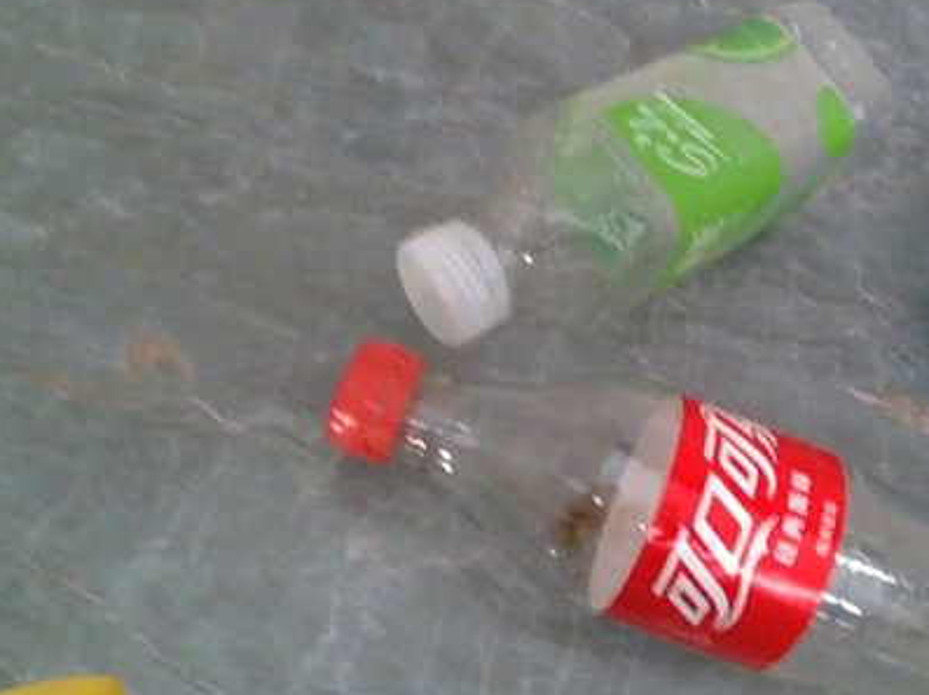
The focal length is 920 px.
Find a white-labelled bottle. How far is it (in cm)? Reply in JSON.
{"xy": [635, 181], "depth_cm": 25.1}
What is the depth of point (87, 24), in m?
0.295
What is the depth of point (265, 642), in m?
0.240
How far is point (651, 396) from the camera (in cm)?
23.7
